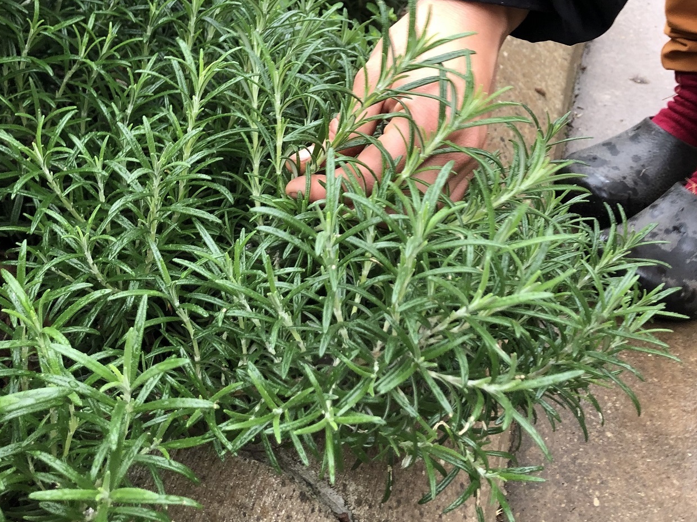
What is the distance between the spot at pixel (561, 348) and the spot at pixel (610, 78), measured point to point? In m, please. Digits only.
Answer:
0.88
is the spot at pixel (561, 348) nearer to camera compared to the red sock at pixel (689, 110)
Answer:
Yes.
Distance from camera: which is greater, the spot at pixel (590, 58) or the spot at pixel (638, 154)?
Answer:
spot at pixel (590, 58)
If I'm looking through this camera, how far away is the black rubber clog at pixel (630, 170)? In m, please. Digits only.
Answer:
1.21
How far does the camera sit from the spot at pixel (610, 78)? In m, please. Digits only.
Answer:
1.53
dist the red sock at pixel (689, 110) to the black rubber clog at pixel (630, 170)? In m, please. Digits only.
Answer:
0.11
